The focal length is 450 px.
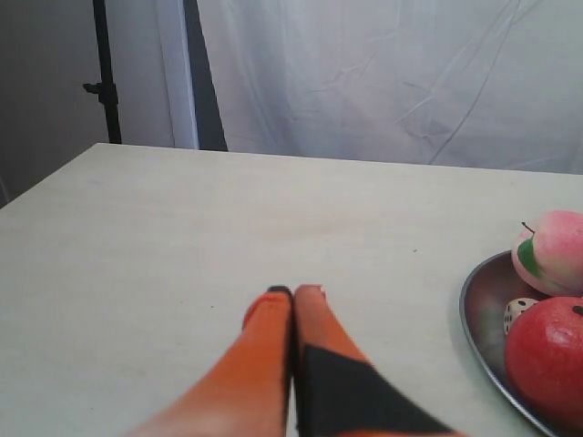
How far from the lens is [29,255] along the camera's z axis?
46.3cm

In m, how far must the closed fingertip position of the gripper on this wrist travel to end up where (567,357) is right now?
0.238

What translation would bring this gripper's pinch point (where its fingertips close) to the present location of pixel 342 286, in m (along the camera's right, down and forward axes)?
(0.049, 0.051, 0.305)

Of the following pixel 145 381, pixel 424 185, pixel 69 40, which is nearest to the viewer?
pixel 145 381

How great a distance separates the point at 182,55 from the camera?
3.381 feet

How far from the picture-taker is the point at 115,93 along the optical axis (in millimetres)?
815

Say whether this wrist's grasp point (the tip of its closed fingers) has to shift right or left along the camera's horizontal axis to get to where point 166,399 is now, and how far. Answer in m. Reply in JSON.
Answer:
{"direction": "left", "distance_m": 0.088}

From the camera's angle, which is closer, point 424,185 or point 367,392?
point 367,392

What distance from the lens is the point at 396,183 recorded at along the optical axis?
2.044 feet

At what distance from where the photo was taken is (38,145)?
3.928ft

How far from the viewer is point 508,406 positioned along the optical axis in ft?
1.027

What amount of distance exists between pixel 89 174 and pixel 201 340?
0.377 metres

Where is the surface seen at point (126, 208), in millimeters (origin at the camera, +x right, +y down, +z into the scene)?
(-200, 12, 551)

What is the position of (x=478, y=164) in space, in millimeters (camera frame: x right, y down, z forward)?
(339, -61, 812)

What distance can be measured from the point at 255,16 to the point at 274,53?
0.219 feet

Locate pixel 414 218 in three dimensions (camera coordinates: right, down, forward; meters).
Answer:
(0.150, 0.025, 0.539)

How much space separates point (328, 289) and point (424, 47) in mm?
484

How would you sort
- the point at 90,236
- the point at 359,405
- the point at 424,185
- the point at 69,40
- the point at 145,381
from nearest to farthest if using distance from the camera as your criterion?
the point at 359,405, the point at 145,381, the point at 90,236, the point at 424,185, the point at 69,40

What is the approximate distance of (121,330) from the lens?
372mm

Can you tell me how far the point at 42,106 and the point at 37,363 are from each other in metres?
0.969

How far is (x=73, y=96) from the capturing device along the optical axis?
1.104m

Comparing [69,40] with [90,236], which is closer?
[90,236]

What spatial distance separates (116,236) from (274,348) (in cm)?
45.3

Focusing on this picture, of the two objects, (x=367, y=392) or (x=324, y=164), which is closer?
(x=367, y=392)

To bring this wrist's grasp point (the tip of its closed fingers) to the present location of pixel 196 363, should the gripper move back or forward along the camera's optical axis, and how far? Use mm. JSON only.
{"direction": "forward", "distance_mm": 223}

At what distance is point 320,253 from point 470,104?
1.481 ft

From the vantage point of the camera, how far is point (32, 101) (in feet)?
3.722
